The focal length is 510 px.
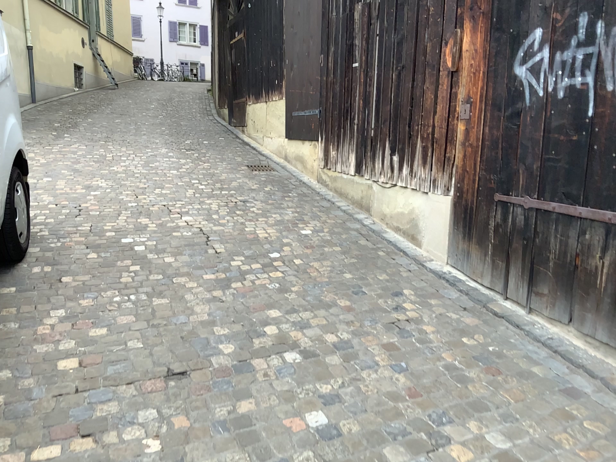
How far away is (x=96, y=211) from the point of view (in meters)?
4.93

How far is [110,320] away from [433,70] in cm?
299

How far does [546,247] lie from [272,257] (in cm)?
201

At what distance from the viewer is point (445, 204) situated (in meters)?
4.03

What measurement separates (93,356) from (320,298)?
1.44m

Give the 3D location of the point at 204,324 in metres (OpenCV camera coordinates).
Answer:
(-0.57, 0.54, 2.96)

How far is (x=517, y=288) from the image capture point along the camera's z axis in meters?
3.29

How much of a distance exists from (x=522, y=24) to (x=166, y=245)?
9.92 feet

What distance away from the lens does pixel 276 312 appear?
3154mm

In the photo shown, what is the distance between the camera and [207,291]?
3.43 meters

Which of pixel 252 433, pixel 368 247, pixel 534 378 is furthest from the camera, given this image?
pixel 368 247

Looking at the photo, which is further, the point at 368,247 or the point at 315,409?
the point at 368,247

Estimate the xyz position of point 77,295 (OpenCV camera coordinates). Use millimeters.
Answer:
(-1420, 407, 3225)

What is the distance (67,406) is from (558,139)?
2845 millimetres

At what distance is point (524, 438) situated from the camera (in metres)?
2.12

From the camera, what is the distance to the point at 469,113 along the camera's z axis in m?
3.66

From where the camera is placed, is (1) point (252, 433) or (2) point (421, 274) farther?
(2) point (421, 274)

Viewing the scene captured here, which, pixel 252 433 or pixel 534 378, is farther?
pixel 534 378

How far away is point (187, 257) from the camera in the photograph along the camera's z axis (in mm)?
4000

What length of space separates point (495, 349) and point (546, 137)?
1.26 meters

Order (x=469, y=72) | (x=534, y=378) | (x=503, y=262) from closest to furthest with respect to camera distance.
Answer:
1. (x=534, y=378)
2. (x=503, y=262)
3. (x=469, y=72)

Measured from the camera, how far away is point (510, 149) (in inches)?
129

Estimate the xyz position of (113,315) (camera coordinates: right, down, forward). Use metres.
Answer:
(-1.11, 0.49, 3.00)
